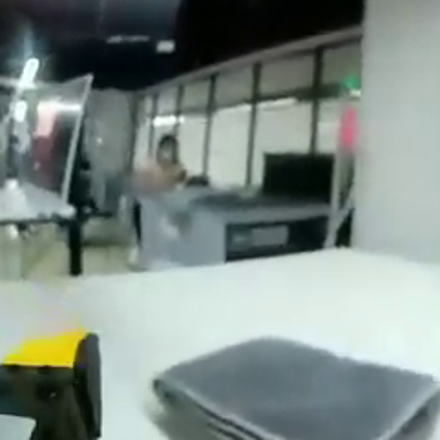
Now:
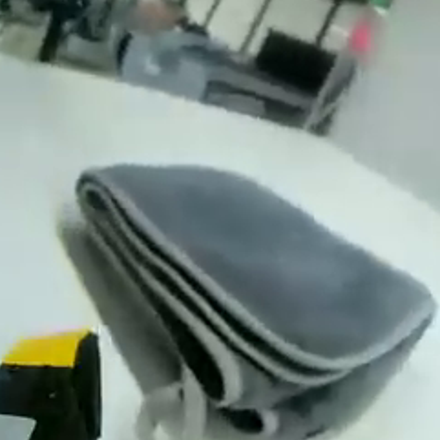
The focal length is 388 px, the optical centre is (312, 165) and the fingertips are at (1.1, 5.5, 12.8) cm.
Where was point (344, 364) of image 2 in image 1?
out of view
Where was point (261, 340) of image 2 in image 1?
out of view
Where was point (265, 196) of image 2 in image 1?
[289, 349]
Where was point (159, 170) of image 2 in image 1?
[205, 361]
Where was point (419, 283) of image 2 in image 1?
[416, 374]
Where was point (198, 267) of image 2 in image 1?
[246, 422]
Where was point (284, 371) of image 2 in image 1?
out of view
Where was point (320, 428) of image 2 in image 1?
out of view
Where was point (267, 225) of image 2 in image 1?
[292, 373]
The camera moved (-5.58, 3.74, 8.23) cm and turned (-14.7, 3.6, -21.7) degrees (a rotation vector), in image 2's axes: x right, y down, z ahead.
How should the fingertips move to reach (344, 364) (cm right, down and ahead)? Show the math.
Same point in image 1: out of view, so can't triangulate
Depth by eye ≈ 13.4 cm
Right of the camera ≈ 1.2 cm
Down from the camera ≈ 7.6 cm
From the fingertips = (right, down, depth) - fingertips = (1.2, 7.6, 13.4) - (1.1, 5.5, 12.8) = (0.1, 2.1, 0.6) cm
Between the fingers? no
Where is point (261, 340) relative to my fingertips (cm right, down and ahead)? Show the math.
Same point in image 1: out of view, so can't triangulate
Depth by eye ≈ 13.4 cm
Right of the camera ≈ -1.9 cm
Down from the camera ≈ 6.6 cm
From the fingertips = (right, down, depth) - fingertips = (-1.9, 6.6, 13.4) - (1.1, 5.5, 12.8) = (-3.0, 1.1, 0.6) cm
Between the fingers? maybe
